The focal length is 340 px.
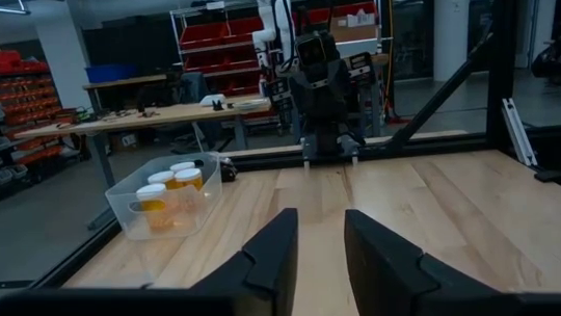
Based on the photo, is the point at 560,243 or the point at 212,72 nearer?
the point at 560,243

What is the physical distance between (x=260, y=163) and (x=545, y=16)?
19.195ft

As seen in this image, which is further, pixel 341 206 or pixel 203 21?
pixel 203 21

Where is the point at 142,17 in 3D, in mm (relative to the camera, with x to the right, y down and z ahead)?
(-1895, -1939, 4775)

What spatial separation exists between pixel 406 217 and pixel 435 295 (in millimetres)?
465

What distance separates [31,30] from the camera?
5087 millimetres

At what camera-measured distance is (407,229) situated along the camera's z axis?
1.493ft

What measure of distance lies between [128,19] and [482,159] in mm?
5230

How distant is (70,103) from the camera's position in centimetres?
530.8

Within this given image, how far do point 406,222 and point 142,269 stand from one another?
368mm

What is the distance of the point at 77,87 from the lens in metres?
5.239

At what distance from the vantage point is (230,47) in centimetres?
413.2

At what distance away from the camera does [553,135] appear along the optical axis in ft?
2.281

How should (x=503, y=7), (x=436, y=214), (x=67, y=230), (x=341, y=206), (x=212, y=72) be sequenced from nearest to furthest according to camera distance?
(x=436, y=214) < (x=341, y=206) < (x=503, y=7) < (x=67, y=230) < (x=212, y=72)

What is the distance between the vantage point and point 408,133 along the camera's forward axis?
717mm

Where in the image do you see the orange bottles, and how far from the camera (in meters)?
(151, 201), 0.512 meters

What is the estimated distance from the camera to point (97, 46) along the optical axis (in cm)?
490.2

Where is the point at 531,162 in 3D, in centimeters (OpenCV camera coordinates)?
(46.6, 0.8, 59.8)
